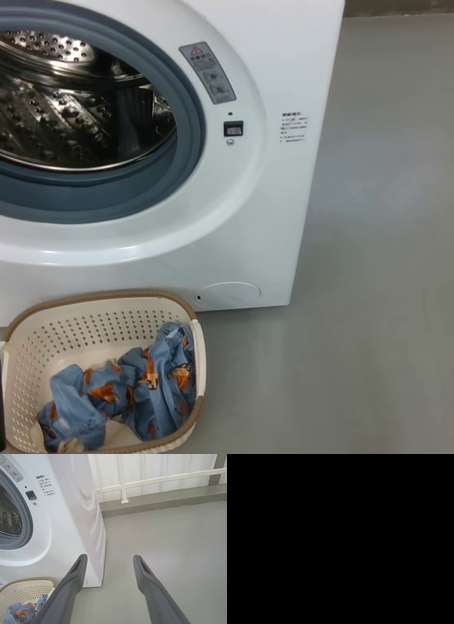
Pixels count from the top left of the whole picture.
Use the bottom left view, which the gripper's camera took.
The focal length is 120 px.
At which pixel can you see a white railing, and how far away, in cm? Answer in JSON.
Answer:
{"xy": [167, 477], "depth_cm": 104.4}

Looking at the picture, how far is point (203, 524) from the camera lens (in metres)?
0.80

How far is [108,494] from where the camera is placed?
116.9 cm

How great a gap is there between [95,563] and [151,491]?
1.07 m

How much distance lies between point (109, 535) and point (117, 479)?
1.853 ft

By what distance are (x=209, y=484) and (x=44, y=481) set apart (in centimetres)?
145.8

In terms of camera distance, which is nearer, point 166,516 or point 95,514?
point 95,514

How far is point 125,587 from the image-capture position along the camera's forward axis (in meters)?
0.53

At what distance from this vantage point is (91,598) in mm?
510

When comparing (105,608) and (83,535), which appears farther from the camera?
(105,608)

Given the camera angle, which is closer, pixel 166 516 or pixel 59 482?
pixel 59 482

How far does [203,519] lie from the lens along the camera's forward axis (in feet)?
2.77

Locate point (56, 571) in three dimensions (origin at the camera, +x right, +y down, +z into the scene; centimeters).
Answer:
(-23.2, 13.6, 45.9)

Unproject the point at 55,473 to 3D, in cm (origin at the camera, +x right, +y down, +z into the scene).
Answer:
(-13.2, -14.9, 25.1)

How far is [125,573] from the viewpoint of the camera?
1.928ft

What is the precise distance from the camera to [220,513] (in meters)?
0.86

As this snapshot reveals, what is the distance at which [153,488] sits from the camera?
1.21 metres

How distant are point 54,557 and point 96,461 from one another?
0.93 m
